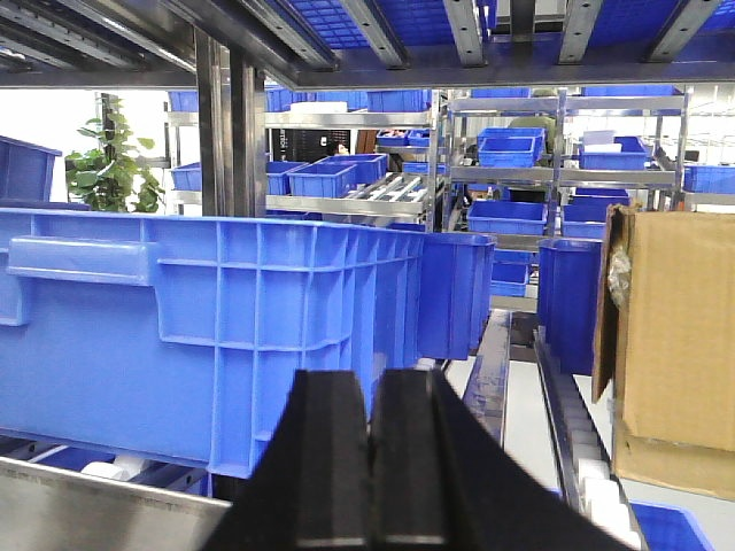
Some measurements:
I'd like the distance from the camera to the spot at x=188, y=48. I'd say 104.0 cm.
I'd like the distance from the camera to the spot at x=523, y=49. I'd say 105.7 cm.
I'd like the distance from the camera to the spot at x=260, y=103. I'd say 106.5 cm.
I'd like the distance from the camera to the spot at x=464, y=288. I'd say 75.1 cm.
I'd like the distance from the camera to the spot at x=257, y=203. I'd say 108.3 cm.
